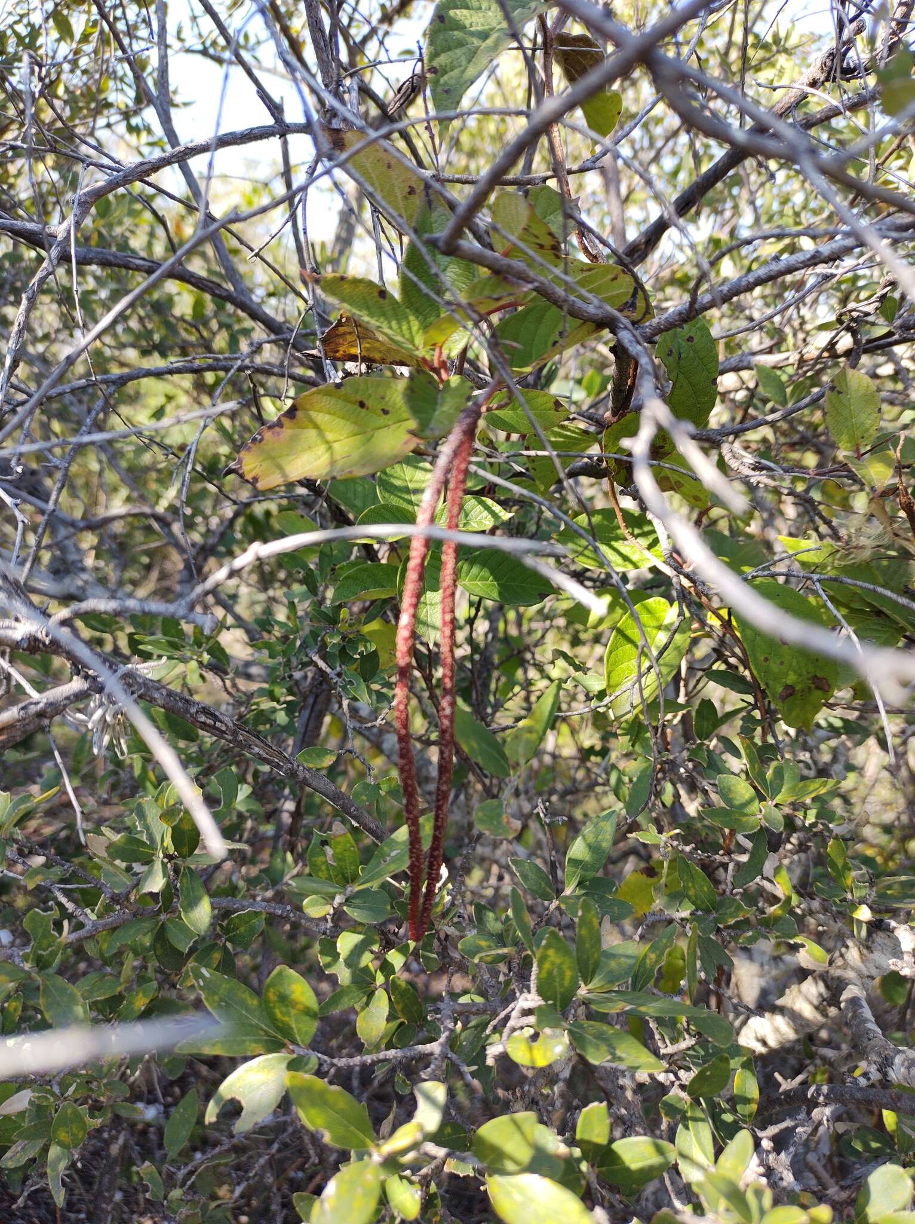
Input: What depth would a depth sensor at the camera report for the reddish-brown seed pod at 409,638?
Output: Estimated at 43.5 cm.
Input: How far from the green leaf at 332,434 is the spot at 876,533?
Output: It's about 34.3 cm.
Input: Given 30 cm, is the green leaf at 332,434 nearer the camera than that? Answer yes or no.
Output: No
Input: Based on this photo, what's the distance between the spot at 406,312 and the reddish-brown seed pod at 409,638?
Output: Just about 17.9 cm.
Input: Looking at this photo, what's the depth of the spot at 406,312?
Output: Maybe 52.2 cm.
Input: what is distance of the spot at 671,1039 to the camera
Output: It's about 61.8 cm away.
